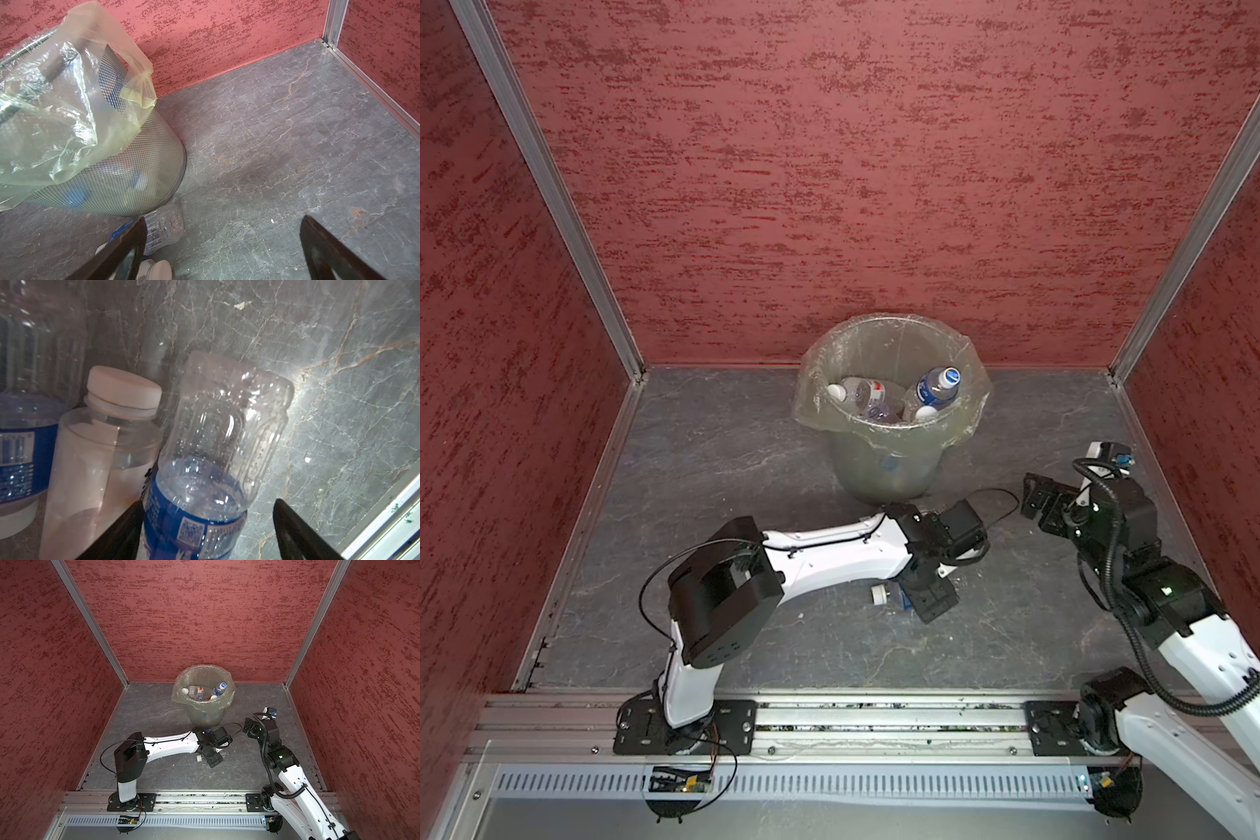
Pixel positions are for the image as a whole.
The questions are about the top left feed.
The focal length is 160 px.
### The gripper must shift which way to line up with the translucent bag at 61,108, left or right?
Left

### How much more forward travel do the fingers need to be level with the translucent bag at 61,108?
Around 0.077 m

